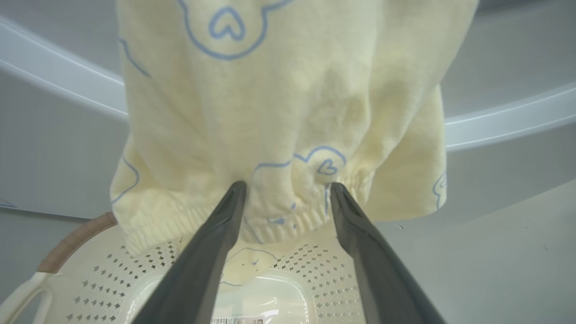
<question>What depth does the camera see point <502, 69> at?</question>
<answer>12.2 cm</answer>
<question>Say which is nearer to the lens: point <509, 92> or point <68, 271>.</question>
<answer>Point <509, 92></answer>
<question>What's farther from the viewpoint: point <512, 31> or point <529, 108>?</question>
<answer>Point <529, 108></answer>
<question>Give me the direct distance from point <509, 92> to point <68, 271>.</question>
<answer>35.3 cm</answer>
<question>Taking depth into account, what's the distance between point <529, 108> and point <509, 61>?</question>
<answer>4.0 cm</answer>
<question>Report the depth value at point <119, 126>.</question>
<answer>12.5 cm</answer>
